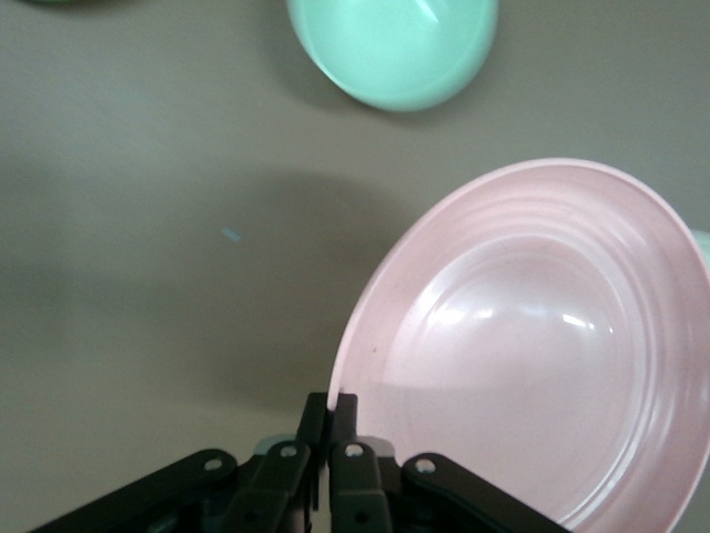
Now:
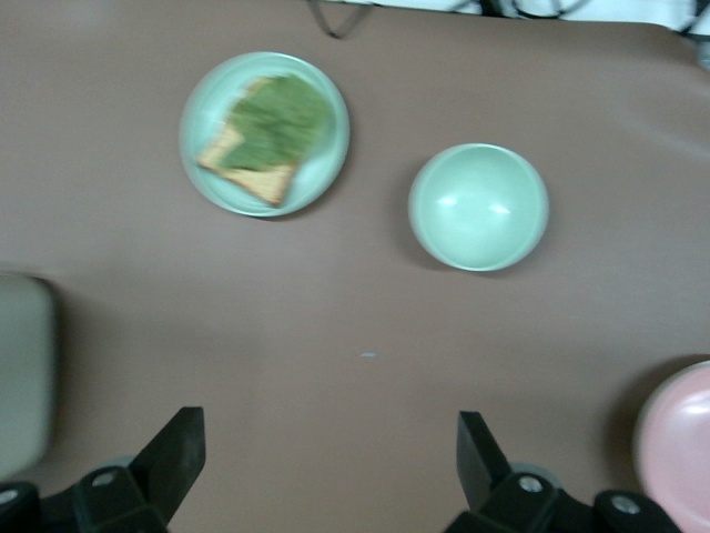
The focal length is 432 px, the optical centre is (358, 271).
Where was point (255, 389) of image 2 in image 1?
[59, 286]
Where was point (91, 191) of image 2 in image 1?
out of view
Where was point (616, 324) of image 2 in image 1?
hidden
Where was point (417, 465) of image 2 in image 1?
[301, 377]
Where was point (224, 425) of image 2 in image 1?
[14, 341]
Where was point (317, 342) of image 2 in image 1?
[152, 216]
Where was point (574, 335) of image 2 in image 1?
hidden
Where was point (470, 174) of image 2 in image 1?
out of view
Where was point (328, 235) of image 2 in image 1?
[159, 46]
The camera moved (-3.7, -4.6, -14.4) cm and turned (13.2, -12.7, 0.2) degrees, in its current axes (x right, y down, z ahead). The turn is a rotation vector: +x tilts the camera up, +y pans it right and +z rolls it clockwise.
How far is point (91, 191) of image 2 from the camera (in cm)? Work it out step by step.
Same point in image 1: out of view, so can't triangulate
Depth by eye ≈ 56.3 cm
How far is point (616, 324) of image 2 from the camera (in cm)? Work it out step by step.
Same point in image 1: hidden, so can't triangulate
Depth by eye ≈ 47.7 cm
